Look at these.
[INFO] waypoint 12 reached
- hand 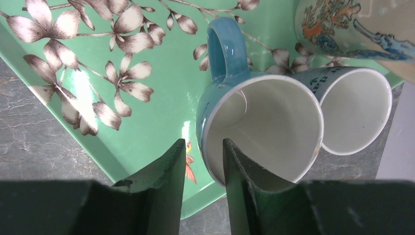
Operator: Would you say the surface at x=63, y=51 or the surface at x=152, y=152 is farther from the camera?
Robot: The surface at x=152, y=152
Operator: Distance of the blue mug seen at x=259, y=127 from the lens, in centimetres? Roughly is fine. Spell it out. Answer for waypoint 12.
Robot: Twenty centimetres
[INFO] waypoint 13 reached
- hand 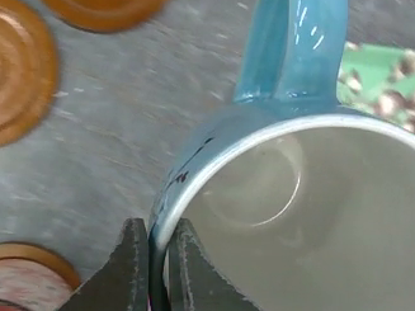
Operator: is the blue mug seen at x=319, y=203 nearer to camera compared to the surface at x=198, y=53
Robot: Yep
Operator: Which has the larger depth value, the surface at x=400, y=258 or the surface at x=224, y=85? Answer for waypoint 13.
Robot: The surface at x=224, y=85
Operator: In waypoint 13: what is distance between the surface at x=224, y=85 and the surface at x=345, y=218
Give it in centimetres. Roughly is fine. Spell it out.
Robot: Twenty-three centimetres
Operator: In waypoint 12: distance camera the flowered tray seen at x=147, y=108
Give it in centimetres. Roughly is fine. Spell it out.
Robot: Twenty-two centimetres
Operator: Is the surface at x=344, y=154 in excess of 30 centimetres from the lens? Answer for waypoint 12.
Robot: Nope
